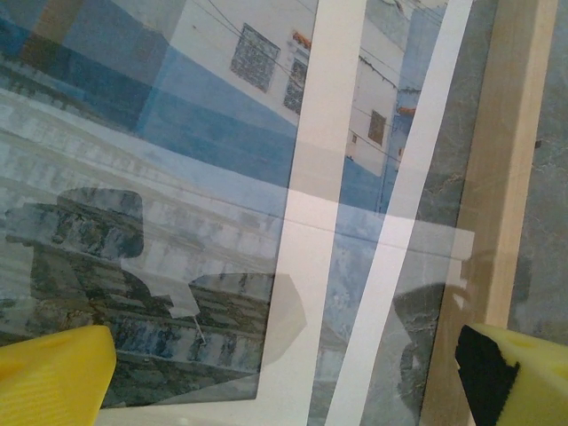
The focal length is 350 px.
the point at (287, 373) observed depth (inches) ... 5.4
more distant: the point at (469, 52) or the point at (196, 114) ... point at (469, 52)
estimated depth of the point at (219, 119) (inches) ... 4.9
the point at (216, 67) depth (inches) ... 4.9
